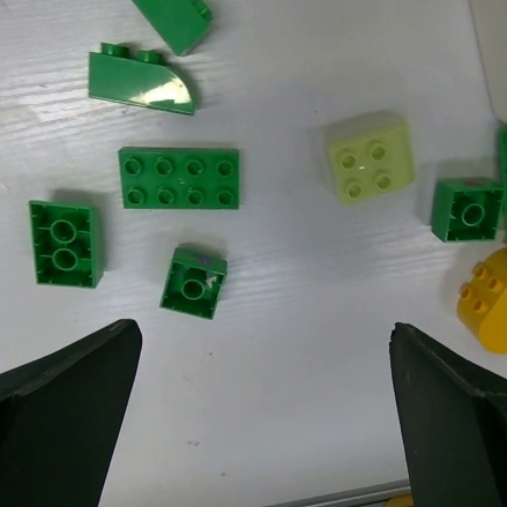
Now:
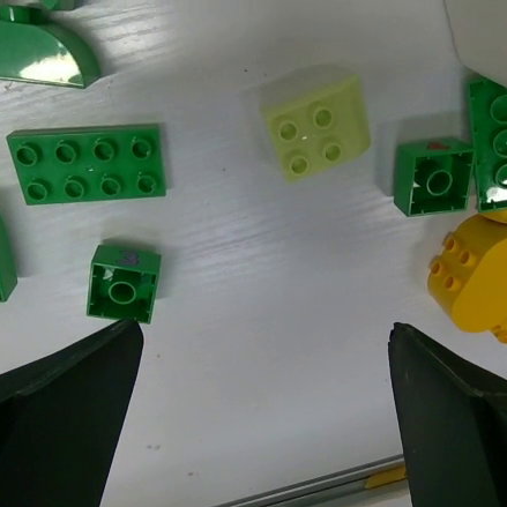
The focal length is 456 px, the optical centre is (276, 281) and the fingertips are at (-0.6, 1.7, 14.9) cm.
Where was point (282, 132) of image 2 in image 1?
[344, 162]
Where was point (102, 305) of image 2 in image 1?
[173, 299]
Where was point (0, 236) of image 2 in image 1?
[98, 232]
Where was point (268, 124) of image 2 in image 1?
[332, 155]
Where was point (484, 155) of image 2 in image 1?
out of view
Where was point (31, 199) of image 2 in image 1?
[130, 203]
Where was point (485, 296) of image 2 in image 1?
out of view
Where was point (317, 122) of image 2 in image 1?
[373, 156]
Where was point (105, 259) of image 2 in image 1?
[183, 258]
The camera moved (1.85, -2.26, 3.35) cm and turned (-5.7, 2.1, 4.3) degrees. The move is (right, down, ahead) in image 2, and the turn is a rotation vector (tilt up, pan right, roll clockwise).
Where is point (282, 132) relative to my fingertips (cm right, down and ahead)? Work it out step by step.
Same point in image 1: (344, 162)
Lens distortion: small
With the camera's turn undone = (344, 162) rotated by (5.7, -2.1, -4.3) degrees = (318, 108)
Parallax in x = 318 - 282 = 36 px
Pixels from centre = 318 - 276 = 42 px
Depth = (focal length * move right - pixels from centre * move ahead) / parallax = (456 * 1.85 - 42 * 3.35) / 36 = (843.6 - 140.7) / 36 = 702.9 / 36 = 19.5 cm
Right of the camera = (x - centre x) * depth / focal length = (282 - 276) * 19.5 / 456 = 0.3 cm
Down from the camera = (y - centre y) * depth / focal length = (132 - 281) * 19.5 / 456 = -6.4 cm
From the fingertips = (right, down, depth) - fingertips = (0.3, -6.4, 19.5) - (-0.6, 1.7, 14.9) = (0.9, -8.1, 4.6) cm
Is that point where the fingertips would close? no
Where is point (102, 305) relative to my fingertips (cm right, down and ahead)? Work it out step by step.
Same point in image 1: (173, 299)
Lens distortion: small
With the camera's turn undone = (173, 299) rotated by (5.7, -2.1, -4.3) degrees = (155, 262)
Parallax in x = 155 - 102 = 53 px
Pixels from centre = 155 - 276 = -121 px
Depth = (focal length * move right - pixels from centre * move ahead) / parallax = (456 * 1.85 - (-121) * 3.35) / 53 = (843.6 - (-405.35)) / 53 = 1248.95 / 53 = 23.6 cm
Right of the camera = (x - centre x) * depth / focal length = (102 - 276) * 23.6 / 456 = -9.0 cm
Down from the camera = (y - centre y) * depth / focal length = (305 - 281) * 23.6 / 456 = 1.2 cm
From the fingertips = (right, down, depth) - fingertips = (-9.0, 1.2, 23.6) - (-0.6, 1.7, 14.9) = (-8.4, -0.5, 8.7) cm
Is that point where the fingertips would close? no
